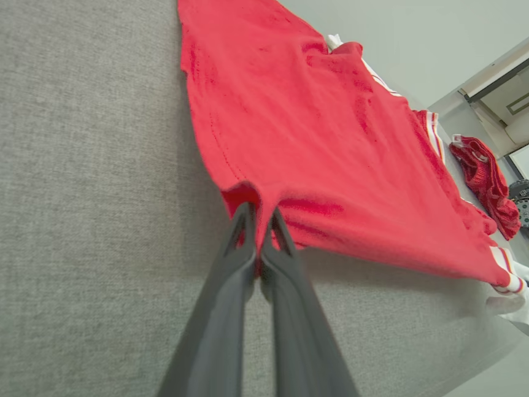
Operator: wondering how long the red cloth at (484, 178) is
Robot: ~0.190 m
